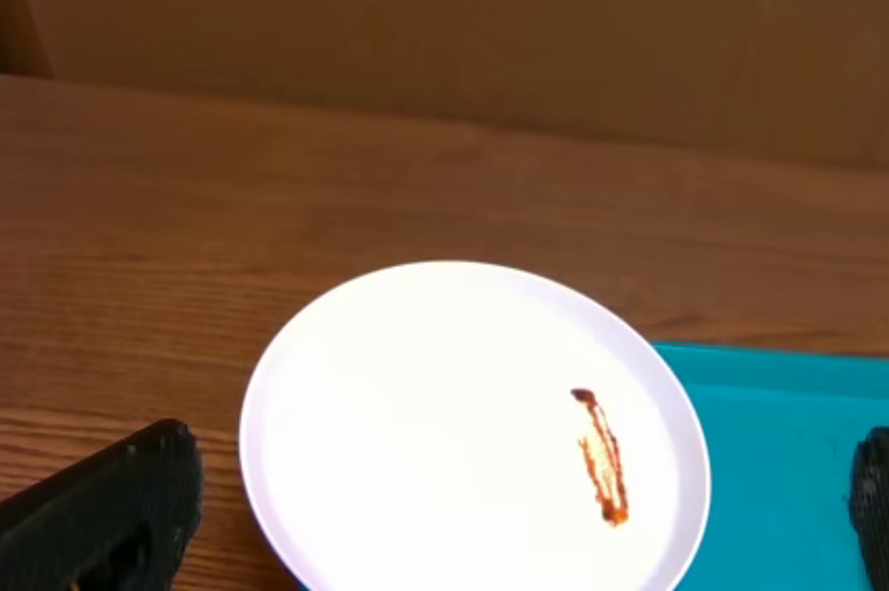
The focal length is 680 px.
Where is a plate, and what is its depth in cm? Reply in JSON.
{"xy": [456, 394], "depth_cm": 31.3}
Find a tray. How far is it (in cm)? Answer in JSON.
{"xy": [790, 406], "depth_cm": 34.1}
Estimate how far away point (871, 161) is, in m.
0.62
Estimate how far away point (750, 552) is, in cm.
26.8
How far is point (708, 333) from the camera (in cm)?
39.1
